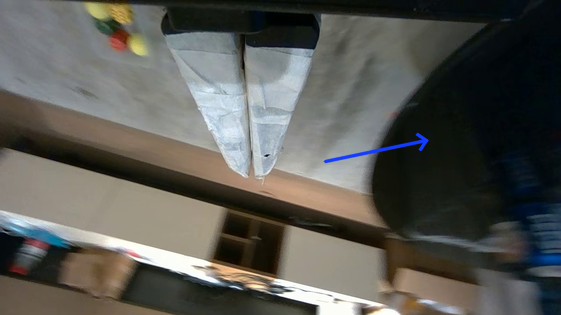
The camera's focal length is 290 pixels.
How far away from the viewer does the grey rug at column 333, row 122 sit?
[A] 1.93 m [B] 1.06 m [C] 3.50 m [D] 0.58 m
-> [B] 1.06 m
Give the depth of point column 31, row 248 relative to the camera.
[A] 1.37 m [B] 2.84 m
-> [A] 1.37 m
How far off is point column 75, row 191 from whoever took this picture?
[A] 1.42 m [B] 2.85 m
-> [A] 1.42 m
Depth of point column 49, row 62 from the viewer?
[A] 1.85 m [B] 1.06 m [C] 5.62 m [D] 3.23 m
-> [B] 1.06 m
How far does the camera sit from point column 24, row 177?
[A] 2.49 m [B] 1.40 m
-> [B] 1.40 m
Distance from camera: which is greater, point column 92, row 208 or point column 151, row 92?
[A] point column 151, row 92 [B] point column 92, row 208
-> [B] point column 92, row 208
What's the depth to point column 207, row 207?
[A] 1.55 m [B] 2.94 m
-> [A] 1.55 m
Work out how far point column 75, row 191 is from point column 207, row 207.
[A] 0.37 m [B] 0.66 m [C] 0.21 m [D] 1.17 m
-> [B] 0.66 m
